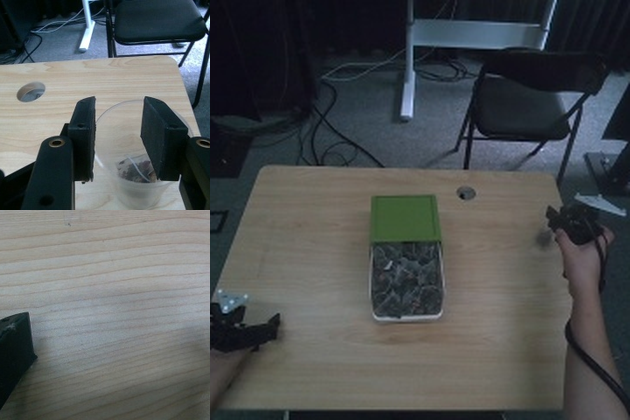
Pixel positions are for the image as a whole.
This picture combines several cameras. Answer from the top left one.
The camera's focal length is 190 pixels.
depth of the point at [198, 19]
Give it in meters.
Approximately 0.766 m.
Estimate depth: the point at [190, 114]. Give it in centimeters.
Approximately 25.5 cm.
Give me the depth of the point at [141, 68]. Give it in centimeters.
Approximately 33.2 cm.
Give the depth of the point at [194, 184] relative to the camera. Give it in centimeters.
Approximately 6.9 cm.
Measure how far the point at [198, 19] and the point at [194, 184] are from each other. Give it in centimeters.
Approximately 86.0 cm.
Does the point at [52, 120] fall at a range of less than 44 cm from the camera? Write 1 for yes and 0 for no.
1
